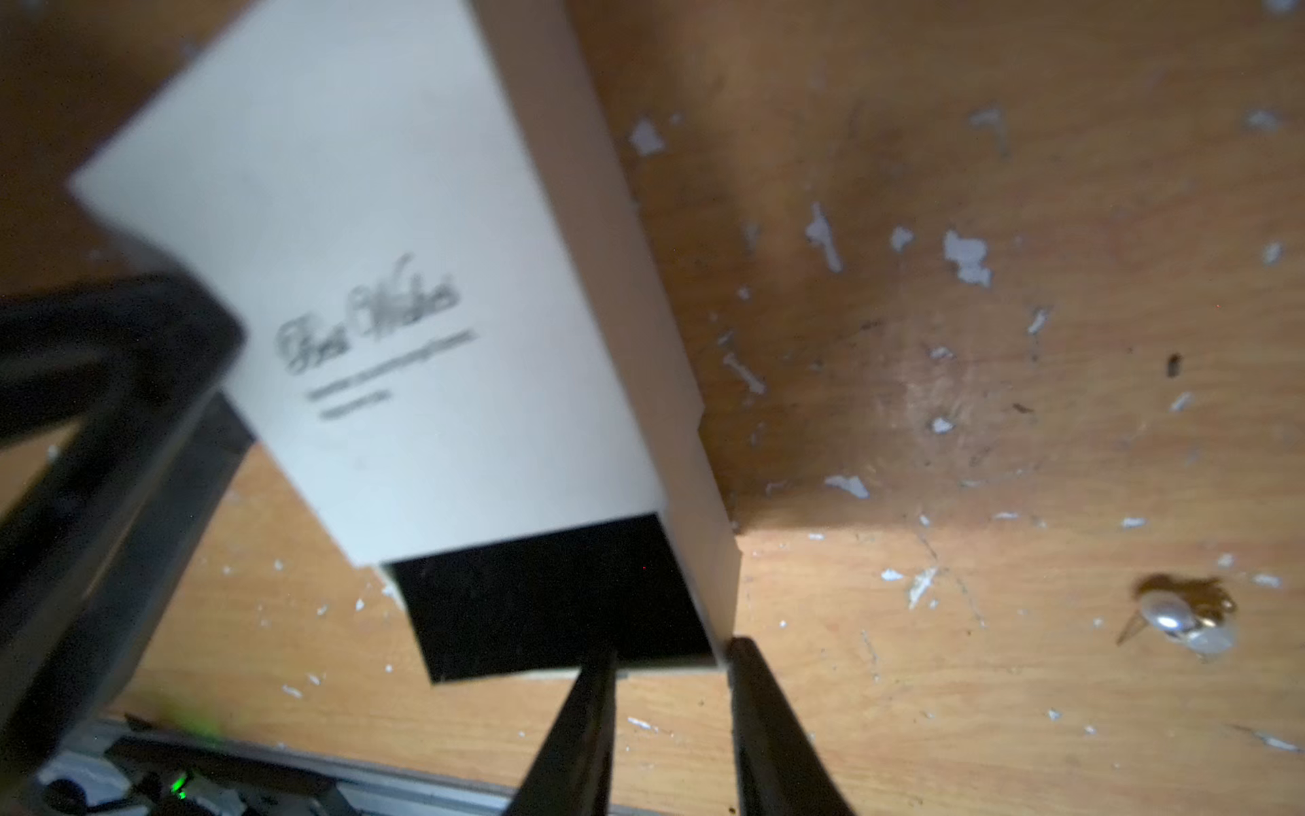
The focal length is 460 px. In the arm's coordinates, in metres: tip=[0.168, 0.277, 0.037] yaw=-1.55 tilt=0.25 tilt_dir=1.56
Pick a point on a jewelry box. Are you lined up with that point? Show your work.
Jewelry box: at (396, 282)
Going straight down, the gripper lands at: (679, 670)
Error right in the image ≈ -0.042 m
Error up in the image ≈ 0.073 m
Image right, in the arm's axes = (cos(yaw), sin(yaw)) = (cos(-1.55), sin(-1.55)) = (0.021, -1.000)
Image up, in the arm's axes = (-sin(yaw), cos(yaw)) = (1.000, 0.021)
Move = error right · image right + error up · image up = -0.042 · (0.021, -1.000) + 0.073 · (1.000, 0.021) = (0.072, 0.044) m
New position = tip + move = (0.168, 0.277) + (0.072, 0.044) = (0.240, 0.321) m
Length of the move = √(0.072² + 0.044²) = 0.084 m
Lined up (within 0.02 m)? 0.084 ≥ 0.02, so no
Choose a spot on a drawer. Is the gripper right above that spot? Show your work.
Drawer: at (550, 601)
Going straight down, the gripper lands at: (679, 670)
Error right in the image ≈ -0.027 m
Error up in the image ≈ 0.012 m
Image right, in the arm's axes = (cos(yaw), sin(yaw)) = (cos(-1.55), sin(-1.55)) = (0.021, -1.000)
Image up, in the arm's axes = (-sin(yaw), cos(yaw)) = (1.000, 0.021)
Move = error right · image right + error up · image up = -0.027 · (0.021, -1.000) + 0.012 · (1.000, 0.021) = (0.011, 0.027) m
New position = tip + move = (0.168, 0.277) + (0.011, 0.027) = (0.179, 0.304) m
Length of the move = √(0.011² + 0.027²) = 0.029 m
Lined up (within 0.02 m)? 0.029 ≥ 0.02, so no
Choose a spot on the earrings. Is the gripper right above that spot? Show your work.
Earrings: at (1185, 617)
Going straight down, the gripper lands at: (679, 670)
Error right in the image ≈ 0.099 m
Error up in the image ≈ 0.010 m
Image right, in the arm's axes = (cos(yaw), sin(yaw)) = (cos(-1.55), sin(-1.55)) = (0.021, -1.000)
Image up, in the arm's axes = (-sin(yaw), cos(yaw)) = (1.000, 0.021)
Move = error right · image right + error up · image up = 0.099 · (0.021, -1.000) + 0.010 · (1.000, 0.021) = (0.012, -0.099) m
New position = tip + move = (0.168, 0.277) + (0.012, -0.099) = (0.180, 0.178) m
Length of the move = √(0.012² + (-0.099)²) = 0.100 m
Lined up (within 0.02 m)? 0.100 ≥ 0.02, so no
